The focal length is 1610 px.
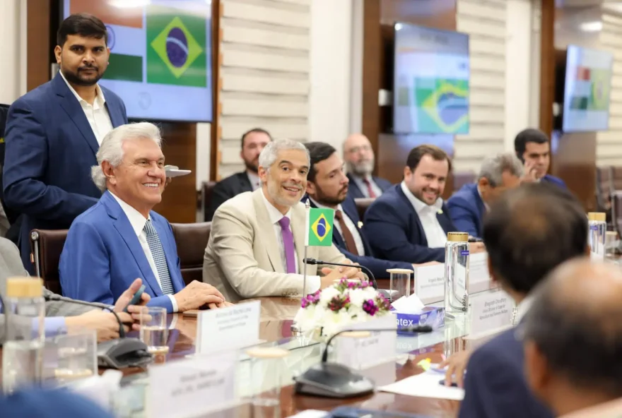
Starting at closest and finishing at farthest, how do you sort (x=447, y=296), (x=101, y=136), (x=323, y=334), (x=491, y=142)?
(x=323, y=334) → (x=447, y=296) → (x=101, y=136) → (x=491, y=142)

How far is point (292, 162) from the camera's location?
697 centimetres

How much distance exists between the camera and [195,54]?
418 inches

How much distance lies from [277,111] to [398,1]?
2078mm

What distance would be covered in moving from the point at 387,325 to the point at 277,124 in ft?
27.9

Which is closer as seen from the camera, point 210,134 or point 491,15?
point 210,134

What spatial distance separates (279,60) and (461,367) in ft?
29.6

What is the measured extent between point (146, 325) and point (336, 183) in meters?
4.14

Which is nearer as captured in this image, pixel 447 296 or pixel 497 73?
pixel 447 296

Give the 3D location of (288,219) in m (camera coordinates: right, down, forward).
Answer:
(-0.09, 0.04, 6.83)

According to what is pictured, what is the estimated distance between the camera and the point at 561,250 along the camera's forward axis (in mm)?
2829

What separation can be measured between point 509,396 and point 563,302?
29.6 inches

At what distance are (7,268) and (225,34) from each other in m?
7.17

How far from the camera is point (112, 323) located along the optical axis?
4174 millimetres

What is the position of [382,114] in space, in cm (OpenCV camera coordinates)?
(61, -81, 1380)

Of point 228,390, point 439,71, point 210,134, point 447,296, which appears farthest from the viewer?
point 439,71

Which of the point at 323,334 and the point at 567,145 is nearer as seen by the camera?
the point at 323,334

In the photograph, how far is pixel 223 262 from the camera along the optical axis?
21.1 feet

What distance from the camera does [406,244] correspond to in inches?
331

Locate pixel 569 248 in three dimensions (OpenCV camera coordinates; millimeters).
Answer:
(454, 69, 2836)

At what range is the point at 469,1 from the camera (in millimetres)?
16287

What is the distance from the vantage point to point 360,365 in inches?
151

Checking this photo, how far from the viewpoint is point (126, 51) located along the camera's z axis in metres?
9.61
